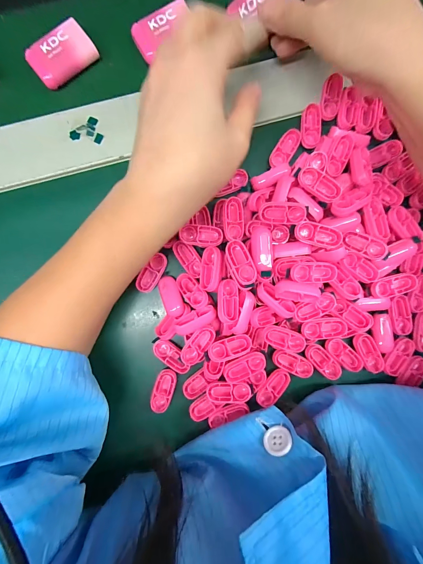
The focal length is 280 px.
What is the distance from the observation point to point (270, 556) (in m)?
0.140

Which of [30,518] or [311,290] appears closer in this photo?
[30,518]

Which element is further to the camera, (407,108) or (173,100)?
(407,108)

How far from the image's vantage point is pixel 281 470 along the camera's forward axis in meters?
0.184

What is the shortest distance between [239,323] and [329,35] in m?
0.197

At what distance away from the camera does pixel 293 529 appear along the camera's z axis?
0.146 metres

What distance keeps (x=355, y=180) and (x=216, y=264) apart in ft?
0.400

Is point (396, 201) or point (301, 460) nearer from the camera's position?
point (301, 460)

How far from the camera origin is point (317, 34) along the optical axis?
18.2 centimetres

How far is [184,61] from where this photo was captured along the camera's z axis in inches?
5.74

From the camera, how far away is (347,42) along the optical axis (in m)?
0.175

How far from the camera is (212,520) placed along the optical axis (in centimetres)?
17.1

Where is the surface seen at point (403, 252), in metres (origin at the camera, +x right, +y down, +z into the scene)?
(0.149, -0.023, 0.219)

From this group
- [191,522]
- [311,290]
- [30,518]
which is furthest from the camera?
[311,290]

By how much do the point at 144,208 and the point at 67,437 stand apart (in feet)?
0.484

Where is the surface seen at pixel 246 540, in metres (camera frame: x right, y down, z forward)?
(0.018, 0.132, 0.144)

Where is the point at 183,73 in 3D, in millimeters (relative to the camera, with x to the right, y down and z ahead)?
(-14, -109, 147)

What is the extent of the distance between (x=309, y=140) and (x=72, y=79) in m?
0.205

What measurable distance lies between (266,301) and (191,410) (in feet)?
0.349

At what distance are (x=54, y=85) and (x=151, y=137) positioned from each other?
0.463ft

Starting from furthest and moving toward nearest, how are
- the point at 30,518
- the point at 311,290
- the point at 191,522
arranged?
1. the point at 311,290
2. the point at 191,522
3. the point at 30,518

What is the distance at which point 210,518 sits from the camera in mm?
172

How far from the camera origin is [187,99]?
0.494 ft
